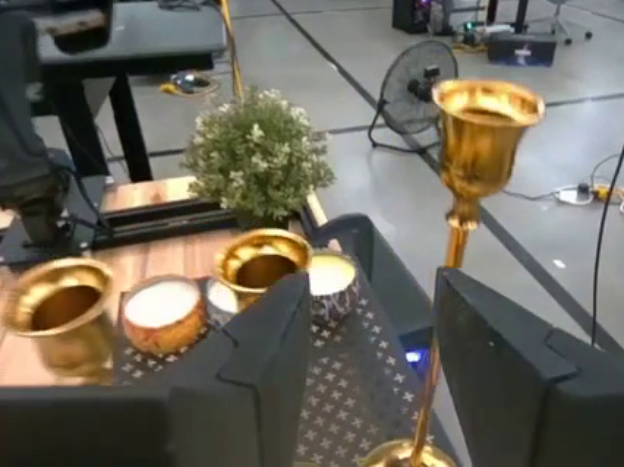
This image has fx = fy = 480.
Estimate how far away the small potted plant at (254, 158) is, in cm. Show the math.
Physical size ≈ 16.4 cm
Endpoints: (209, 111), (301, 206)
Apparent size = √((301 - 209)² + (206 - 111)²) = 132 px
Distance from the camera = focal length × physical size / apparent size = 480 × 16.4 / 132 = 59.6 cm
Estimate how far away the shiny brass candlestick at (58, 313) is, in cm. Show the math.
Physical size ≈ 3.7 cm
Endpoints: (58, 259), (58, 375)
Apparent size = 375 - 259 = 116 px
Distance from the camera = focal length × physical size / apparent size = 480 × 3.7 / 116 = 15.3 cm
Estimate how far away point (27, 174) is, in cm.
59.7
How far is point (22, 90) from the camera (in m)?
0.259
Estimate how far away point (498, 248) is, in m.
2.008
